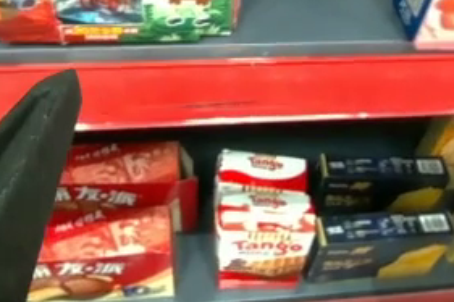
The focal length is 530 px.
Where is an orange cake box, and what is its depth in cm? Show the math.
Location: (262, 217)
Endpoints: (217, 239), (312, 239)
Size in pixels = 312 - 217 = 95 px
Physical size ~ 10.2 cm
Distance from the camera = focal length * physical size / size in pixels = 530 * 10.2 / 95 = 56.9 cm
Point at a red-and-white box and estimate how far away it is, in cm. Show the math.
Location: (252, 171)
Endpoints: (217, 172), (306, 172)
Size in pixels = 306 - 217 = 89 px
Physical size ~ 9.9 cm
Distance from the camera = focal length * physical size / size in pixels = 530 * 9.9 / 89 = 59.0 cm
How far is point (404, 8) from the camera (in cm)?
34.7
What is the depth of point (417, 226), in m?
0.610
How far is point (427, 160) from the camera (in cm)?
67.6
